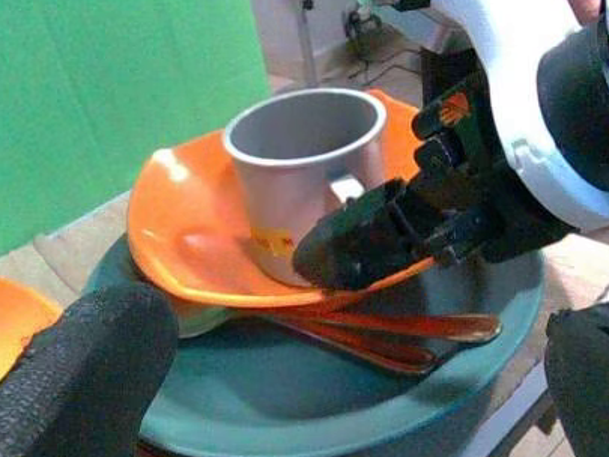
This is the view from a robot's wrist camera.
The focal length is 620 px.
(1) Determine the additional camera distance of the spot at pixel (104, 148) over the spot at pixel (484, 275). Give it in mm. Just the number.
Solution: 160
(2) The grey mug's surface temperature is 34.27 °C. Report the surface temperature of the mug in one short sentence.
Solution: The mug's surface temperature is 34.27 °C.
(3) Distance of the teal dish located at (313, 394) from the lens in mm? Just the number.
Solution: 271
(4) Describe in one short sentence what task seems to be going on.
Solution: A robot seems to be picking up or placing a mug among stacked dishes.
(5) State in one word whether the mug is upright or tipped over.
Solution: Upright
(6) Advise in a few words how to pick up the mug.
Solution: Grip it by its handle or rim.
